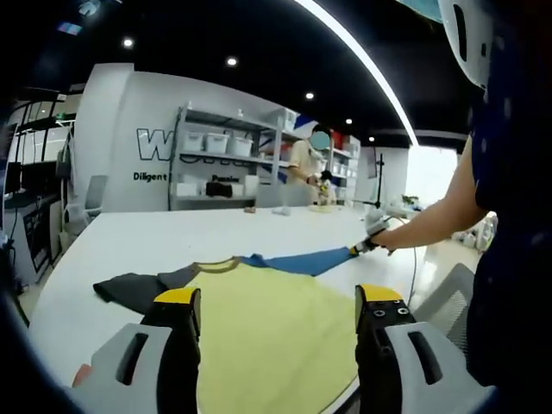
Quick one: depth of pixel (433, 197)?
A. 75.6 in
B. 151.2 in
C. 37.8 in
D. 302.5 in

B. 151.2 in

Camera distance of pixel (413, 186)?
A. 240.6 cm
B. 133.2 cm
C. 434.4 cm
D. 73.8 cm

C. 434.4 cm

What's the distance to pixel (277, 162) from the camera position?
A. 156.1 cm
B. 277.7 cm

B. 277.7 cm

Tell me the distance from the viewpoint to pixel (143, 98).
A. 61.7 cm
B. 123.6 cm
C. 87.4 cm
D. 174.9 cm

D. 174.9 cm

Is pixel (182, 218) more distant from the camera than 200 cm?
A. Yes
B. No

B. No

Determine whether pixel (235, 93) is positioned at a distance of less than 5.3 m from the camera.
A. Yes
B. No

A. Yes

